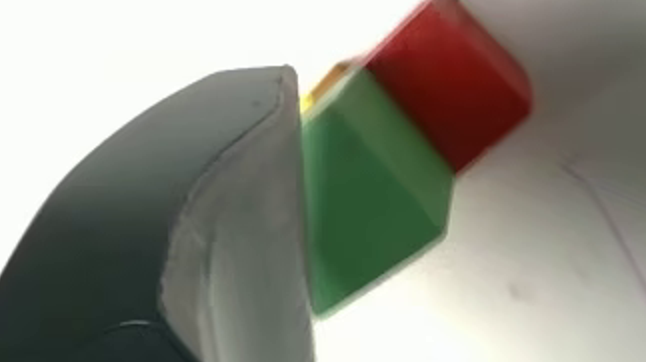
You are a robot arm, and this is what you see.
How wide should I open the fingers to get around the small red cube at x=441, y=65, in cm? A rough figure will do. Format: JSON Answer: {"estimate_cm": 4}
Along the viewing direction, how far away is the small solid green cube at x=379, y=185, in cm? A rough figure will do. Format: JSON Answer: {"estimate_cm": 20}
